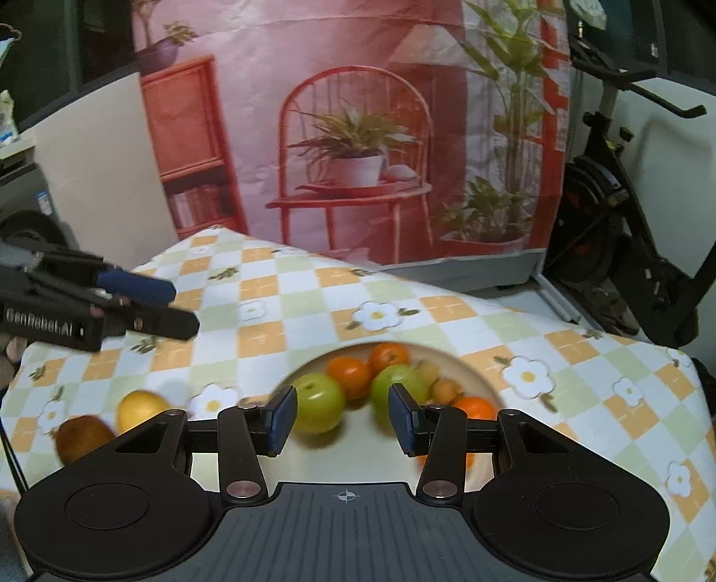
- Which has the larger distance to the camera, the spot at (89, 216) or the lemon at (142, 410)?
(a) the lemon at (142, 410)
(b) the spot at (89, 216)
- (b) the spot at (89, 216)
- Camera distance of the kiwi at (83, 437)?
(a) 424 mm
(b) 288 mm
(c) 196 mm
- (c) 196 mm
- What's the additional depth of the spot at (208, 129) compared with the spot at (301, 403)?
(a) 236 mm
(b) 862 mm
(c) 451 mm
(d) 1649 mm
- (c) 451 mm
